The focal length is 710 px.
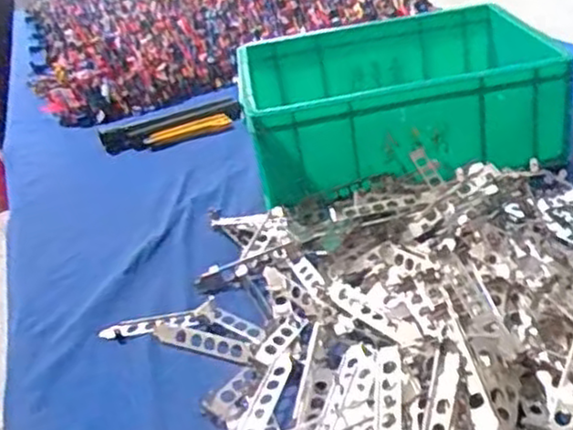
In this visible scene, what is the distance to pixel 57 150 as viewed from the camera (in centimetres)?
122.6

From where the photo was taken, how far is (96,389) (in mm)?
676

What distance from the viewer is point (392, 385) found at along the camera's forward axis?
0.56 meters

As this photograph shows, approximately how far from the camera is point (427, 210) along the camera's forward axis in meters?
0.77

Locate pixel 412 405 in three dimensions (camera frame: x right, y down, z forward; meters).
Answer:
(0.096, 0.144, 0.543)

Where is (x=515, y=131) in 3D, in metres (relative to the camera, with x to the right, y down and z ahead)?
(0.291, -0.106, 0.881)

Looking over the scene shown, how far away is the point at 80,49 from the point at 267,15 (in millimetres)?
466

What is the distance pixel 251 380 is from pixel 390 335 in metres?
0.13

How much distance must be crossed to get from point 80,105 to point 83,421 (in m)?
0.84

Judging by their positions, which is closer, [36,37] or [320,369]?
[320,369]

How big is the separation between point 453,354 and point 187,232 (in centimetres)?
43.4

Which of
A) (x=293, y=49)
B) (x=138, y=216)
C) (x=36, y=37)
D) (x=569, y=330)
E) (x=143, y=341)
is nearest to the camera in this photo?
(x=569, y=330)

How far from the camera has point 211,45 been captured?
1.61 metres

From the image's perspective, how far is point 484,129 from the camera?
2.881 ft

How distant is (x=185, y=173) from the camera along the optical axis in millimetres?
1091

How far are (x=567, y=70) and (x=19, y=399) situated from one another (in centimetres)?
70.0

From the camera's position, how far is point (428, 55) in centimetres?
111.9

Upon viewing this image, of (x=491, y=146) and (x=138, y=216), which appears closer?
(x=491, y=146)

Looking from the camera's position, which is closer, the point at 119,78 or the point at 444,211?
the point at 444,211

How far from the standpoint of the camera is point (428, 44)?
3.640 feet

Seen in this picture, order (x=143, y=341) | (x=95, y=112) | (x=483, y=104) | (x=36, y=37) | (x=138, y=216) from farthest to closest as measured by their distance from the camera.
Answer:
1. (x=36, y=37)
2. (x=95, y=112)
3. (x=138, y=216)
4. (x=483, y=104)
5. (x=143, y=341)

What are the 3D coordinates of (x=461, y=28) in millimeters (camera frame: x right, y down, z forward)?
(277, -295, 1100)

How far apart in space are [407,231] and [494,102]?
0.722ft
